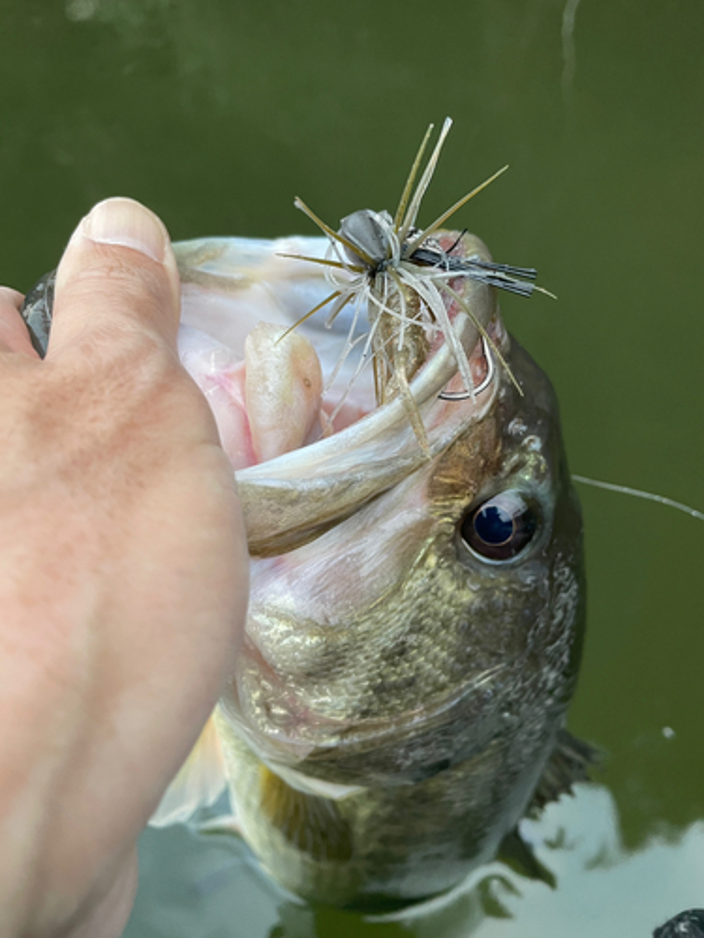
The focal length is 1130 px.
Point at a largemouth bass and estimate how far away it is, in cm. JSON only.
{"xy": [385, 554], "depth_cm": 23.4}
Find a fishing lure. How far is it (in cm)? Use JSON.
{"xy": [408, 287], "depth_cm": 22.3}
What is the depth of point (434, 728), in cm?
25.9
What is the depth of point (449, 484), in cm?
23.3
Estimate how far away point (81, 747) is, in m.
0.159
